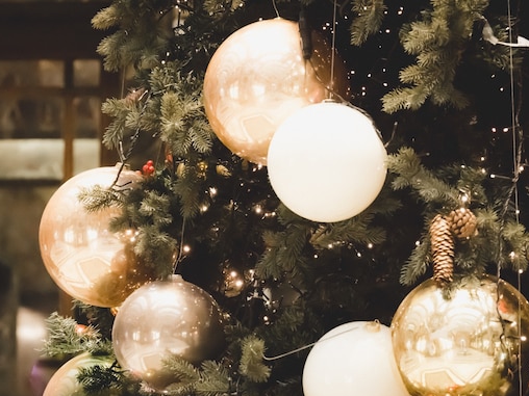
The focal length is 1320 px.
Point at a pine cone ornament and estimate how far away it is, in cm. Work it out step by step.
Pixel: (442, 248)
Edges: (439, 214), (444, 281)
Size in pixels = sqrt((444 - 439)^2 + (281 - 214)^2) = 67 px
True size: about 8.8 cm
Distance from the camera = focal length * true size / size in pixels = 1320 * 8.8 / 67 = 173.4 cm
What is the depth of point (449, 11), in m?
1.739
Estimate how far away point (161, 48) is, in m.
2.075
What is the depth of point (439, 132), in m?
1.927
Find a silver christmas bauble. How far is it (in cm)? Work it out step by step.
Pixel: (167, 328)
Edges: (116, 354), (217, 304)
Size in pixels = sqrt((217 - 116)^2 + (354 - 304)^2) = 113 px
True size: about 16.9 cm
Distance from the camera = focal length * true size / size in pixels = 1320 * 16.9 / 113 = 197.4 cm
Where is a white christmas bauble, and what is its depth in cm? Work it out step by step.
Pixel: (327, 162)
Edges: (326, 101), (327, 221)
Size in pixels = sqrt((327 - 326)^2 + (221 - 101)^2) = 120 px
True size: about 16.1 cm
Distance from the camera = focal length * true size / size in pixels = 1320 * 16.1 / 120 = 177.1 cm
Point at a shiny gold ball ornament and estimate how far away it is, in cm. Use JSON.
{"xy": [465, 346], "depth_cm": 168.3}
